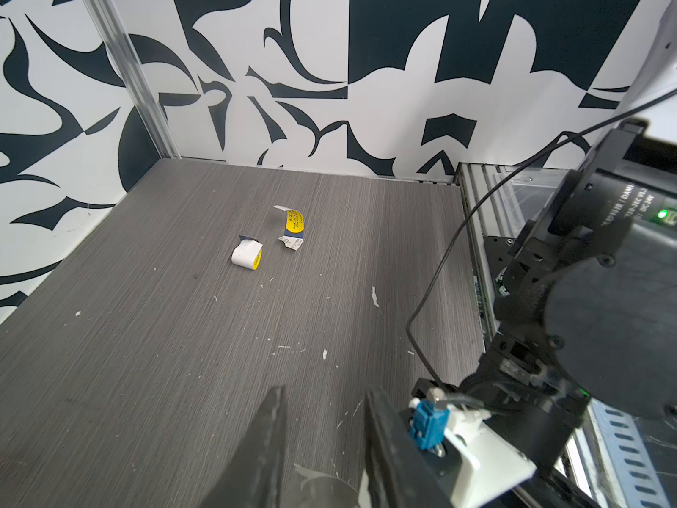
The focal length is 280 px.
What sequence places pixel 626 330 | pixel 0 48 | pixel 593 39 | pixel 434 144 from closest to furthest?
pixel 626 330 → pixel 0 48 → pixel 593 39 → pixel 434 144

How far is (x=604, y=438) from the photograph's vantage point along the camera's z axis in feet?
1.101

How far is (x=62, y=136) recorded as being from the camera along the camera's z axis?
478mm

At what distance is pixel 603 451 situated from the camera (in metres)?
0.328

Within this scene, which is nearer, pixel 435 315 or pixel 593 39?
pixel 435 315

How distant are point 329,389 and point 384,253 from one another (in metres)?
0.230

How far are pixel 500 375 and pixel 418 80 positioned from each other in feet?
1.697

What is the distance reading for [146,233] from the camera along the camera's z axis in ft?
1.719

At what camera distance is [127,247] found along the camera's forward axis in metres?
0.503

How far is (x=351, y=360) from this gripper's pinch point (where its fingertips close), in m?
0.302

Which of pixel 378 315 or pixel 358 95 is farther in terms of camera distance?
pixel 358 95

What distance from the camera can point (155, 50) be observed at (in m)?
0.552

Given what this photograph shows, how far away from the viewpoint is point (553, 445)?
0.171 metres

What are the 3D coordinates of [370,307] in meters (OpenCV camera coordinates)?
(0.047, 0.074, 0.434)

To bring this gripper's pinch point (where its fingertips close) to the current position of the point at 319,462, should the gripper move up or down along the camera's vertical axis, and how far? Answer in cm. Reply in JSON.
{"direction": "down", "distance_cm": 16.2}

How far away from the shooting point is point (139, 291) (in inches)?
17.52

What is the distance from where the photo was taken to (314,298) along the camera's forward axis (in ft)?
1.449

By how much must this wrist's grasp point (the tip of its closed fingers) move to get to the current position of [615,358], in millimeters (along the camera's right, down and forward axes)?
(112, -10, 20)

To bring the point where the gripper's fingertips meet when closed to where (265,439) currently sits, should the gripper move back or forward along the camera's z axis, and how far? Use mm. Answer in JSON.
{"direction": "back", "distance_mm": 31}

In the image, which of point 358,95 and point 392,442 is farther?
point 358,95

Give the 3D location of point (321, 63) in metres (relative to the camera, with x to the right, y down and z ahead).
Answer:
(-0.034, -0.343, 0.534)

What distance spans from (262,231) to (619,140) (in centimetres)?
47.2

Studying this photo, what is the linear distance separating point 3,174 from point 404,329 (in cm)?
64.8

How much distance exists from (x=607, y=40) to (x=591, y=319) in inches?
22.83

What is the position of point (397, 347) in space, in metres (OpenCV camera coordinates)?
(0.080, 0.118, 0.397)

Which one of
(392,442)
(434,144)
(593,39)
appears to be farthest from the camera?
(434,144)

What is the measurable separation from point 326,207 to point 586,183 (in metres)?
0.435
